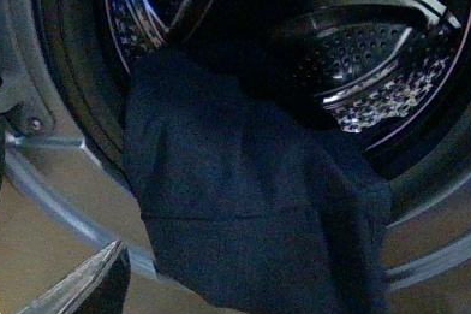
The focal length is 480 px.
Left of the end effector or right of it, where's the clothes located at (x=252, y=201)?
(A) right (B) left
(B)
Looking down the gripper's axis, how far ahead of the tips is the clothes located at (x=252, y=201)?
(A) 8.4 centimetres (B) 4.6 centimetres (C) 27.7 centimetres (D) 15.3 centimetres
(C)
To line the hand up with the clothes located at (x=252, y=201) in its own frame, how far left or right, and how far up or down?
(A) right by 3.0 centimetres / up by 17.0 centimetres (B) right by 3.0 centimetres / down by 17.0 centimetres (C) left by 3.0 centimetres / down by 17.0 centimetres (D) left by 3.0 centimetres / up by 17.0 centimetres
(C)
